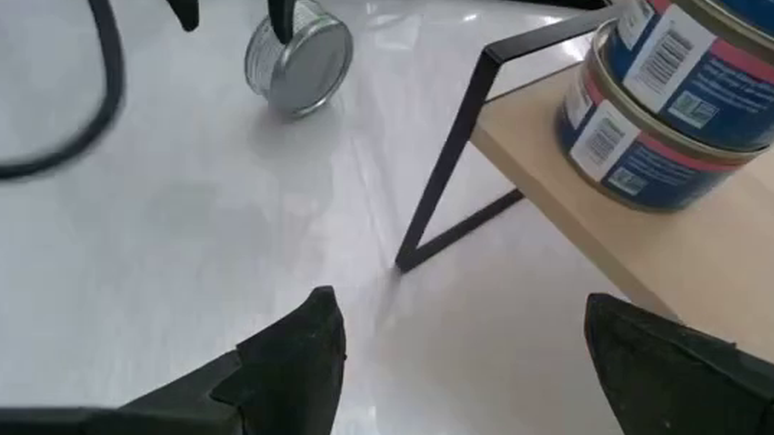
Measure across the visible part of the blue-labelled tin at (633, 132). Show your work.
True size ≈ 7.4 cm
Edge pixels: (575, 81), (703, 194)
Size in pixels = √((703 − 575)² + (194 − 81)²) = 171 px
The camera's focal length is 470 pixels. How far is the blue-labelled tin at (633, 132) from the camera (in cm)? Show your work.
Distance from the camera = focal length × true size / size in pixels = 470 × 7.4 / 171 = 20.3 cm
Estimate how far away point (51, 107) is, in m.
0.347
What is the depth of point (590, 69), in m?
0.195
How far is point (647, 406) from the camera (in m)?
0.083
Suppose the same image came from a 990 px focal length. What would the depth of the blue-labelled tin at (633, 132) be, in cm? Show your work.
Distance from the camera = focal length × true size / size in pixels = 990 × 7.4 / 171 = 42.8 cm
